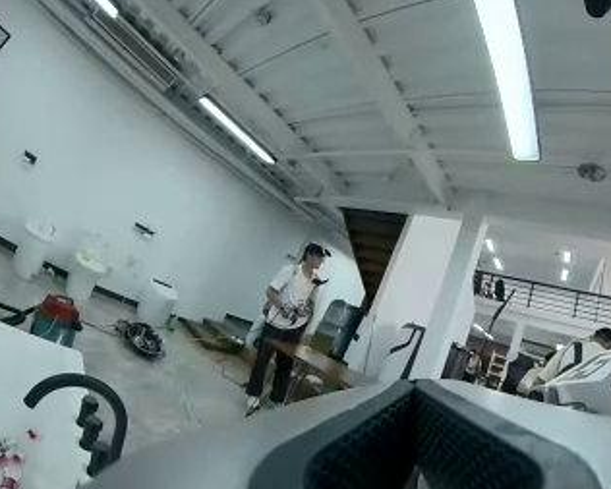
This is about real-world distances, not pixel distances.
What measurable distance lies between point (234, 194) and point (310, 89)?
9.044 feet

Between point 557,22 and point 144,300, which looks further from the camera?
point 144,300

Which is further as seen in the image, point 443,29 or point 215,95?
point 215,95

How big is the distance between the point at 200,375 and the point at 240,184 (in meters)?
3.20

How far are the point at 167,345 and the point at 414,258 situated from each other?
3.35 m

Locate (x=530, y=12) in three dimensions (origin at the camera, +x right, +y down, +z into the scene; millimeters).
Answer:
(1123, -1345, 1025)

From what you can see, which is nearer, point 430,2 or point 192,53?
point 430,2

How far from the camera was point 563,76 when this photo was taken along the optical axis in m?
1.19

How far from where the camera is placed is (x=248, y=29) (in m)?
2.50

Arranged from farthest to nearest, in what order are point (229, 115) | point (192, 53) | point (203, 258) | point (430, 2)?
point (203, 258), point (229, 115), point (192, 53), point (430, 2)

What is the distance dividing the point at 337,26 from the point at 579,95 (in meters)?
1.71

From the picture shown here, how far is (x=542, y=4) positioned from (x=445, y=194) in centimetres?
228.1

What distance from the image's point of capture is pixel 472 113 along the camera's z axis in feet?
6.44

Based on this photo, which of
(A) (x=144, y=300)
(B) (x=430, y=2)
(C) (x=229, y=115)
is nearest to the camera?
(B) (x=430, y=2)

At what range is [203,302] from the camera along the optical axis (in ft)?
17.02

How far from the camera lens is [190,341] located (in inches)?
168.86

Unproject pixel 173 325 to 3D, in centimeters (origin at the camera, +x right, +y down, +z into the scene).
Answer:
(-196.6, 115.1, 435.2)

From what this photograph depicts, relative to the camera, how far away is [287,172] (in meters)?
4.59

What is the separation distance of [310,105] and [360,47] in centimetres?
129.5

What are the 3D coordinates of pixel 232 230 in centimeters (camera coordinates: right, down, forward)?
(-126.7, -23.2, 533.9)

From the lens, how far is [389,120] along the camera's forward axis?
89.68 inches

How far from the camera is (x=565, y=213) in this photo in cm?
209.1

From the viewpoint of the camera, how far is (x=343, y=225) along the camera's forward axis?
545.6cm
